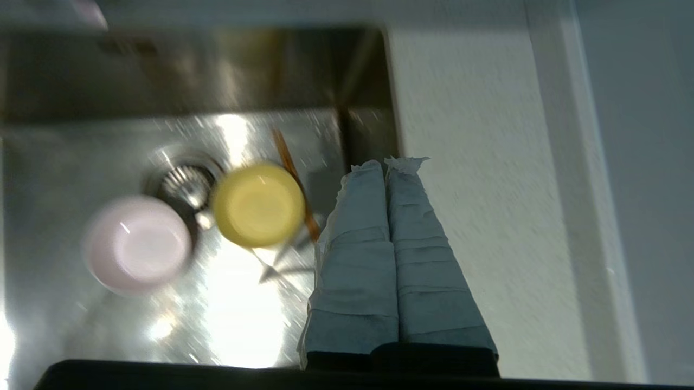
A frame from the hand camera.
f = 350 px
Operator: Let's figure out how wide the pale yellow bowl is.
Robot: From the image, the width of the pale yellow bowl is estimated at 125 mm.
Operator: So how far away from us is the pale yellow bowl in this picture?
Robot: The camera is separated from the pale yellow bowl by 506 mm.
